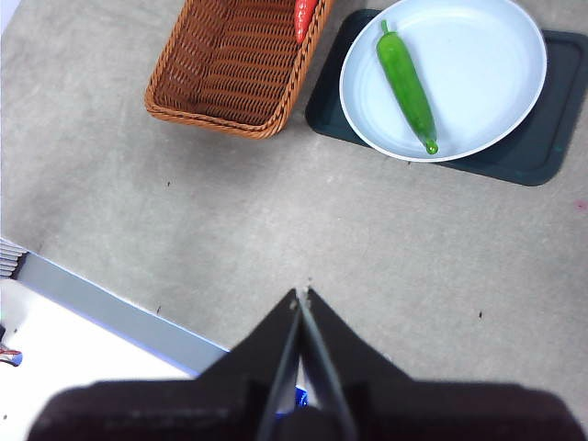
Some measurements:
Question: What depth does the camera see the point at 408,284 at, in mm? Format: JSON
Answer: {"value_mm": 407}

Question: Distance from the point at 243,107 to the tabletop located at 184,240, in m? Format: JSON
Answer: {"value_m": 0.18}

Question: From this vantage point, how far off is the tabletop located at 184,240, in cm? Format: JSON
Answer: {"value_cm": 51}

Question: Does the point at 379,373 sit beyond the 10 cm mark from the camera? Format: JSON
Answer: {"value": false}

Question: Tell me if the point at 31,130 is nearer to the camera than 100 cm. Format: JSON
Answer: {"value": true}

